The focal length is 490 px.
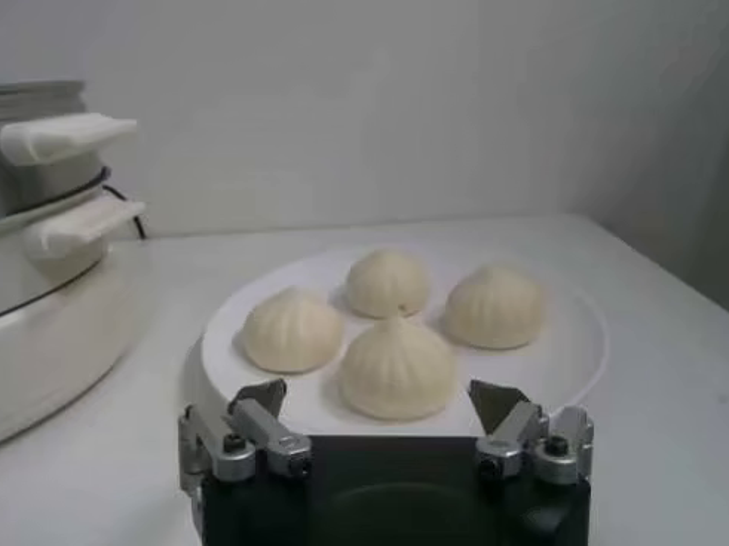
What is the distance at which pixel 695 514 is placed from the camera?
0.833 ft

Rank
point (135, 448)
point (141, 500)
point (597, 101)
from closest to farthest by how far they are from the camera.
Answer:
1. point (141, 500)
2. point (135, 448)
3. point (597, 101)

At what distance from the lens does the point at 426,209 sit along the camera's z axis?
2.278ft

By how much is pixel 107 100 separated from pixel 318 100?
0.890 feet

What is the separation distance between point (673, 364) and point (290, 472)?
1.119 feet

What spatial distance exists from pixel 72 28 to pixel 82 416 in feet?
1.631

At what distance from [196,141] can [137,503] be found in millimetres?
487

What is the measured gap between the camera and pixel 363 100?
63.2 cm

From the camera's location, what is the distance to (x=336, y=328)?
0.378 meters

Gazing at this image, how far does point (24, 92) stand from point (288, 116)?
1.242 ft

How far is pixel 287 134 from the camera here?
64.7 centimetres

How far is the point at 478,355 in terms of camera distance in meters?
0.385

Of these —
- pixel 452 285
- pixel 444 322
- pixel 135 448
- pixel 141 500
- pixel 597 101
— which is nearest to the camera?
pixel 141 500

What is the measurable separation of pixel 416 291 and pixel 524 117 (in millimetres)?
341

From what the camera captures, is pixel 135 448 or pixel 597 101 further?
pixel 597 101

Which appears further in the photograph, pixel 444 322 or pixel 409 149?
pixel 409 149

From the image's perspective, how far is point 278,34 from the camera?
23.63 inches

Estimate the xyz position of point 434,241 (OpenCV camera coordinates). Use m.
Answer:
(0.087, -0.039, 0.615)

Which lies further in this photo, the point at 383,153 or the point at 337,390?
the point at 383,153

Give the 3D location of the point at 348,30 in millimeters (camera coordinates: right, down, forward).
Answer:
(-20, -295, 600)

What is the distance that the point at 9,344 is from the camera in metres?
0.296

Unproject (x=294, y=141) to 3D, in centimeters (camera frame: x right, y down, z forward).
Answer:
(-9.2, -17.3, 65.1)

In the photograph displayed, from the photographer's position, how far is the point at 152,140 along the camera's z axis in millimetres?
646
